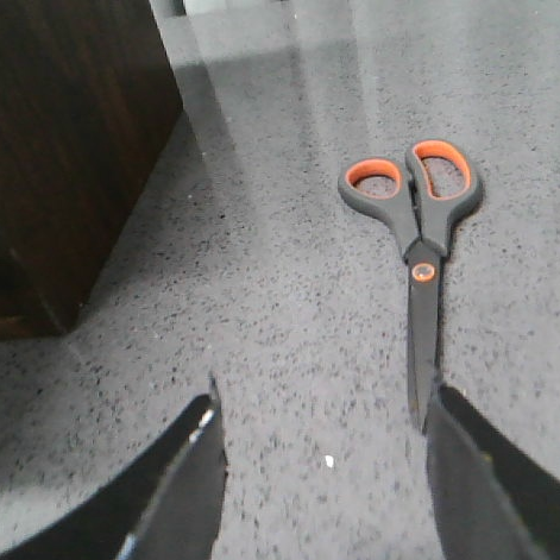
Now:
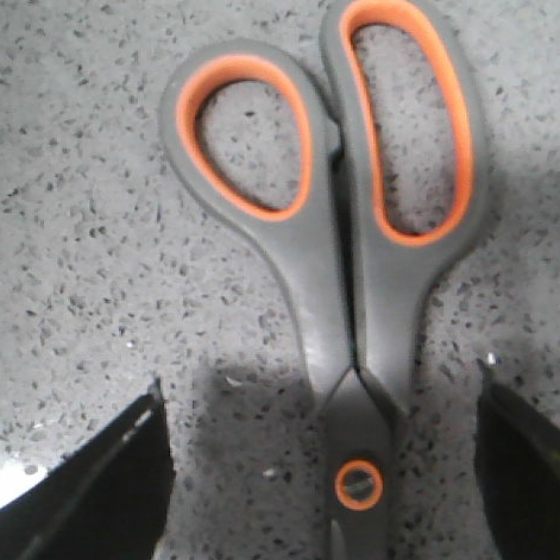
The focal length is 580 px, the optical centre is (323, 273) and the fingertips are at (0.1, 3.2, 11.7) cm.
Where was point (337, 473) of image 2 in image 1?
[412, 268]
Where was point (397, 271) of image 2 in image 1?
[439, 206]
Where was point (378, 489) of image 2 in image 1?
[432, 272]
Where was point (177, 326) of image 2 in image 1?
[340, 245]
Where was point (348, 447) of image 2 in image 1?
[417, 261]
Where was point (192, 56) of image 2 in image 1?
[351, 164]
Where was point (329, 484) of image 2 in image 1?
[409, 273]
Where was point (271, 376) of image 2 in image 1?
[382, 256]
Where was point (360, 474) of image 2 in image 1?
[423, 268]
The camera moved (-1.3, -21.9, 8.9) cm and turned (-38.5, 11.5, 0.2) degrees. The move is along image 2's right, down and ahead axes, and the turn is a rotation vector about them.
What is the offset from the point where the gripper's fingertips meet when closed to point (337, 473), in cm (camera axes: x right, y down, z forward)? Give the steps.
Same point in image 1: (412, 268)
Lens distortion: small
Corrected for the turn = (412, 268) rotated by (38.5, -11.5, -0.2) degrees = (297, -195)
Parallax in y = -195 - 473 = -668 px
Pixels from centre = -195 - 273 = -468 px
Depth = (focal length * move down - pixels from centre * move ahead) / parallax = (580 * (-21.9) - (-468) * 8.9) / (-668) = (-12702 - (-4165.2)) / (-668) = -8536.8 / (-668) = 12.8 cm
Right of the camera = (x - centre x) * depth / focal length = (337 - 323) * 12.8 / 580 = 0.3 cm
Down from the camera = (y - centre y) * depth / focal length = (473 - 273) * 12.8 / 580 = 4.4 cm
Offset = (right, down, depth) - fingertips = (0.3, 4.4, 12.8) - (0.1, 3.2, 11.7) = (0.2, 1.2, 1.1) cm
Between the fingers? maybe
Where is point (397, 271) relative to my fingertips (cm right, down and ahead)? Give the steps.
Same point in image 1: (439, 206)
Lens distortion: small
Corrected for the turn = (439, 206) rotated by (38.5, -11.5, -0.2) degrees = (337, -301)
Parallax in y = -301 - 271 = -572 px
Pixels from centre = -301 - 273 = -574 px
Depth = (focal length * move down - pixels from centre * move ahead) / parallax = (580 * (-21.9) - (-574) * 8.9) / (-572) = (-12702 - (-5108.6)) / (-572) = -7593.4 / (-572) = 13.3 cm
Right of the camera = (x - centre x) * depth / focal length = (397 - 323) * 13.3 / 580 = 1.7 cm
Down from the camera = (y - centre y) * depth / focal length = (271 - 273) * 13.3 / 580 = 0.0 cm
Offset = (right, down, depth) - fingertips = (1.7, 0.0, 13.3) - (0.1, 3.2, 11.7) = (1.6, -3.2, 1.6) cm
Between the fingers? no
